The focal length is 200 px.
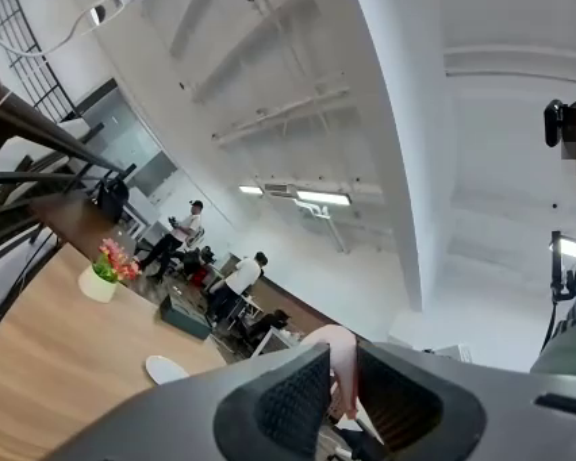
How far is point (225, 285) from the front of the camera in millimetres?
3934

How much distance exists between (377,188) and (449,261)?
1.69 m

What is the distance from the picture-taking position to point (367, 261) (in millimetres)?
3790

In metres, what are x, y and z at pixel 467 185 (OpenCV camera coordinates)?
(2.150, -0.600, 1.881)

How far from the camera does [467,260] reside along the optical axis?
228.1cm

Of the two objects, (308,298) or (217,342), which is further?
(308,298)

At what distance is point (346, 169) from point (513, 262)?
2.98 meters

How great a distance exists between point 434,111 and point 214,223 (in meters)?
6.31

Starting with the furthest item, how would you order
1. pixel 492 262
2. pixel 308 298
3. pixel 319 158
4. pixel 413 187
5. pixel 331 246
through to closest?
pixel 331 246
pixel 308 298
pixel 319 158
pixel 492 262
pixel 413 187

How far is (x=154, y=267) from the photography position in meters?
4.32

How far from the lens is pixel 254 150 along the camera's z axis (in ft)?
16.14

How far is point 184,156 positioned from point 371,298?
6.05 m

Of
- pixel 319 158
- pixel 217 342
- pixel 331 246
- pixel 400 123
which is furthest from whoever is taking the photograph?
pixel 331 246

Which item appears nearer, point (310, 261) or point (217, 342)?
point (217, 342)

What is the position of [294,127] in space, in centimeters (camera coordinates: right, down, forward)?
(5.0, -179.0, 342.7)

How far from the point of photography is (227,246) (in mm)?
6848

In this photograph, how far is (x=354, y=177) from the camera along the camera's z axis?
324.0 centimetres

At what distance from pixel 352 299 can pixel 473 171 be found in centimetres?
283.7

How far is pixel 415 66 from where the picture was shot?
0.96 m

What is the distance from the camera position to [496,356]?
4.869ft

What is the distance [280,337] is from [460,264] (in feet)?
10.12

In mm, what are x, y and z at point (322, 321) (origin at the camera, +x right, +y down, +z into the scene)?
(592, 1694, 3574)

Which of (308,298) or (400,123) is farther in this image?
(308,298)
